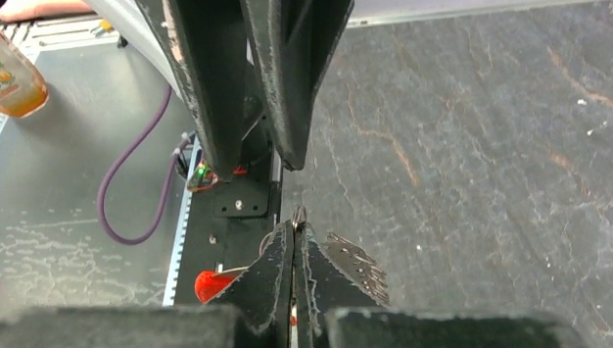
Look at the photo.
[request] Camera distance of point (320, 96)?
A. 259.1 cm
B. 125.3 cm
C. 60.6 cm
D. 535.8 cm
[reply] C.
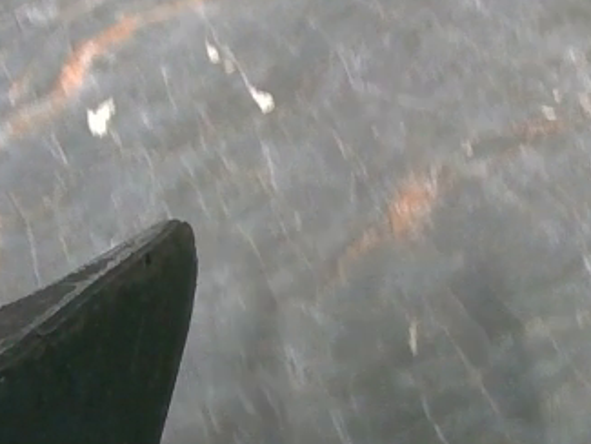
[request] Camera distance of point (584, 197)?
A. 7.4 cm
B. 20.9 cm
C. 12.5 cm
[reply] B.
